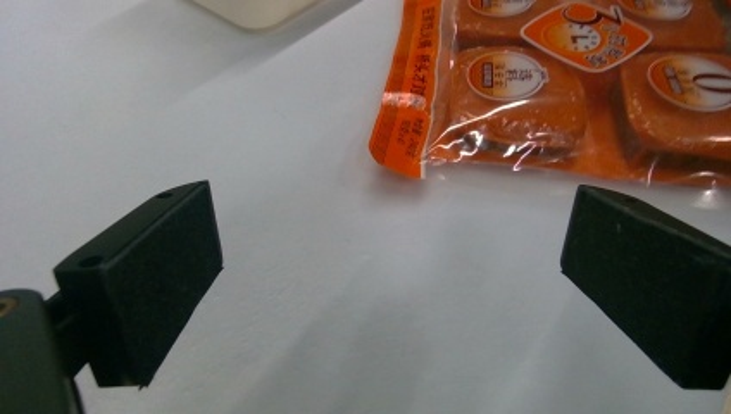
Seen from the camera, the spot at (x=342, y=361) lies at a depth of 13.1 centimetres.
The distance between the camera and the spot at (x=47, y=150) comes out to 20.0 centimetres.
Between the spot at (x=342, y=361) and the spot at (x=118, y=290), the distance is 8.7 centimetres.
Of the spot at (x=261, y=292) and the spot at (x=118, y=290), the one with the larger depth is the spot at (x=261, y=292).
Measured in 3D, the distance from the spot at (x=571, y=302) to the spot at (x=706, y=171) is 8.4 centimetres.
Seen from the camera, the spot at (x=706, y=171) lies at a depth of 15.4 centimetres.
As the crow flies, the spot at (x=47, y=150) to the spot at (x=261, y=292) is 15.5 centimetres.
The distance between the lens and the spot at (x=485, y=373) is 12.6 centimetres.
